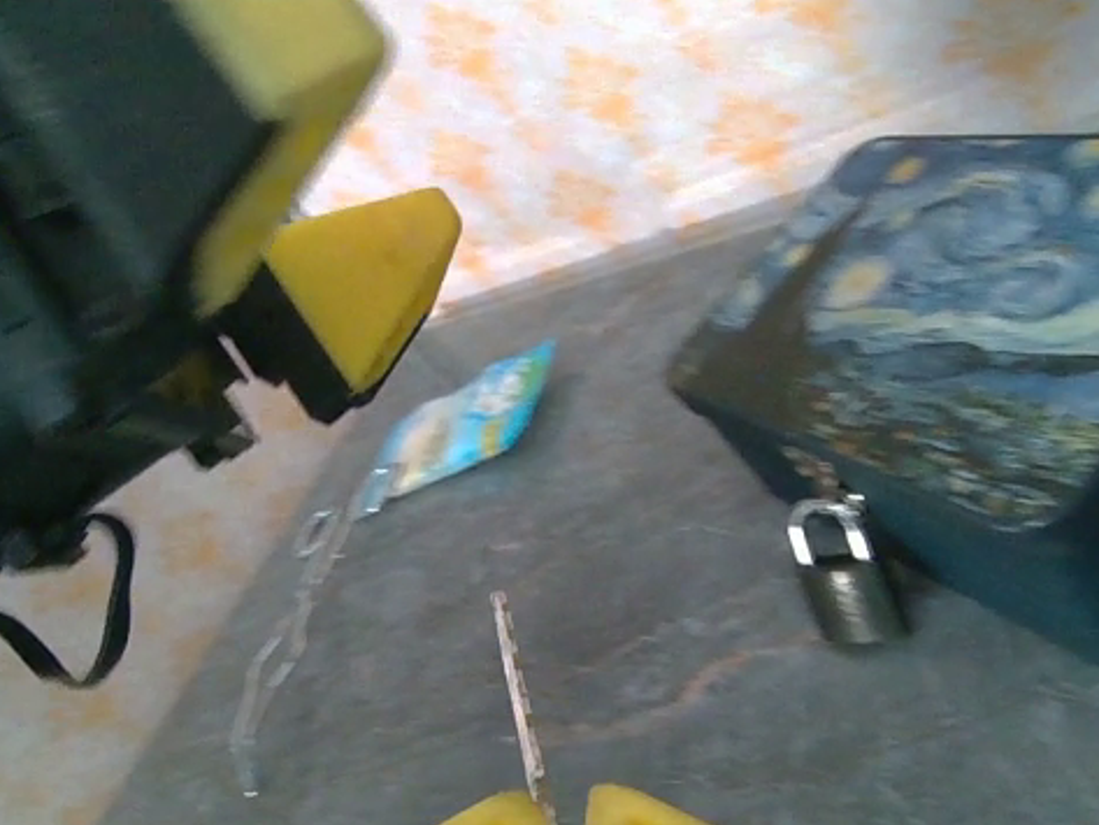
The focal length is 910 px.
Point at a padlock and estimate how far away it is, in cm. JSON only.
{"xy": [844, 584], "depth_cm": 29.6}
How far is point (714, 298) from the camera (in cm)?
50.4
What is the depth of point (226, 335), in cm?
27.3
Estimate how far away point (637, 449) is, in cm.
46.4
